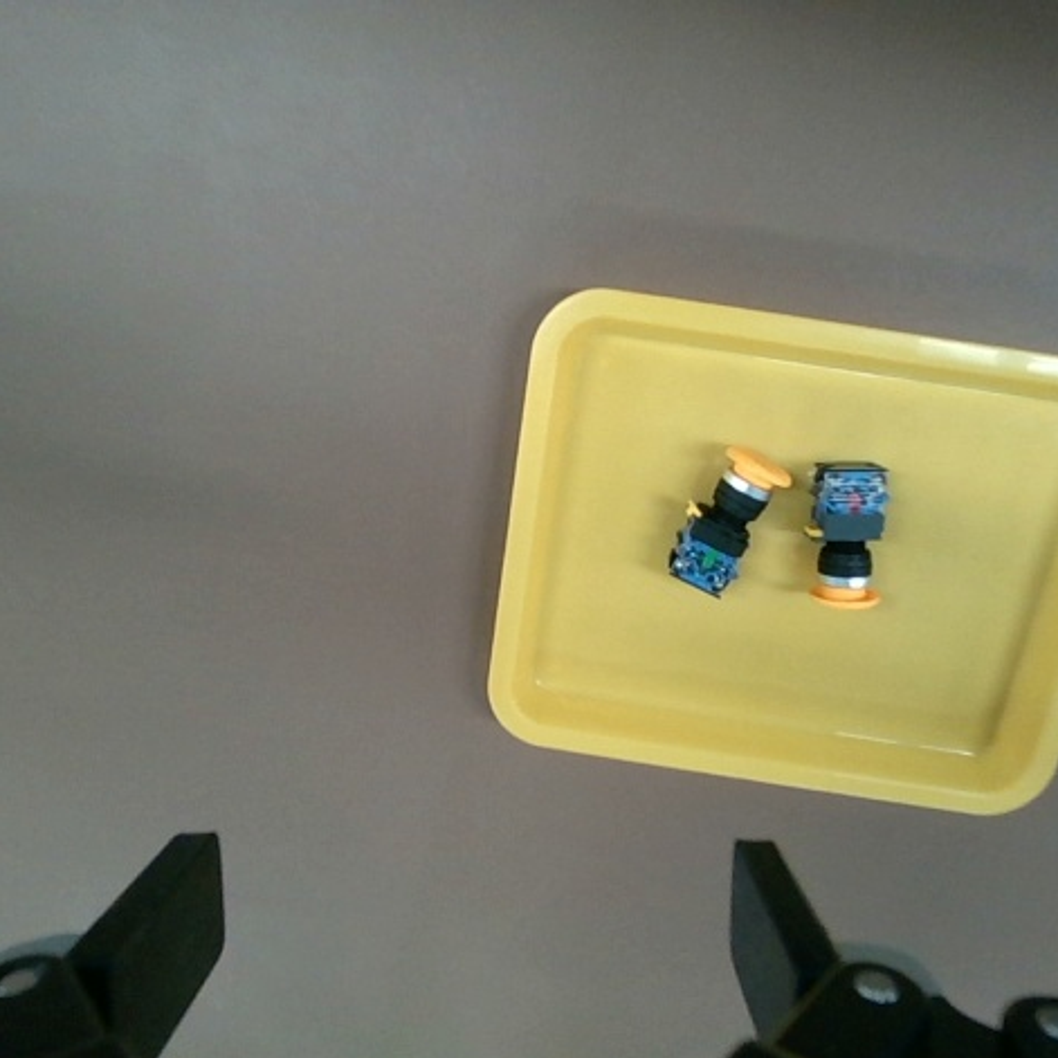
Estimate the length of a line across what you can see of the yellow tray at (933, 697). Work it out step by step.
Actual size: about 26.3 cm
Edge pixels: (792, 785), (861, 330)
Apparent size = sqrt((861 - 792)^2 + (785 - 330)^2) = 460 px
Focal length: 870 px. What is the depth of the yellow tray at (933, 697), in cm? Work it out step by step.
Distance = focal length * actual size / apparent size = 870 * 26.3 / 460 = 49.7 cm
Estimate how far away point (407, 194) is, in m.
0.462
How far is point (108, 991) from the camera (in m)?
0.113
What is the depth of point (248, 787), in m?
0.569
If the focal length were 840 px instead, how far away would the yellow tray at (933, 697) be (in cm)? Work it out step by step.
Distance = focal length * actual size / apparent size = 840 * 26.3 / 460 = 48.0 cm
